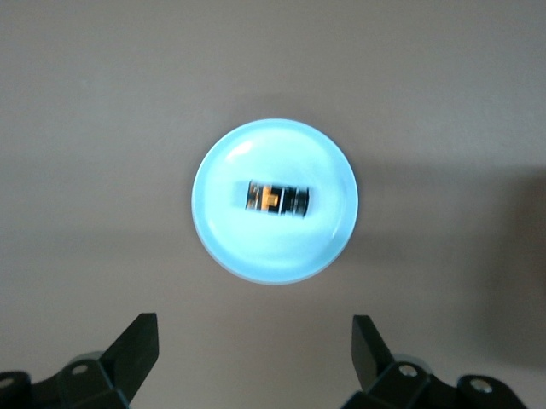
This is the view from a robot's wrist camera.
depth to the switch at (277, 198): 35.2 centimetres
the plate at (230, 247) depth: 39.2 centimetres
the spot at (482, 164) depth (from camera): 37.9 centimetres
depth of the spot at (107, 48): 36.1 centimetres
camera range to the spot at (149, 247): 40.1 centimetres
camera range to the spot at (165, 160): 38.3 centimetres
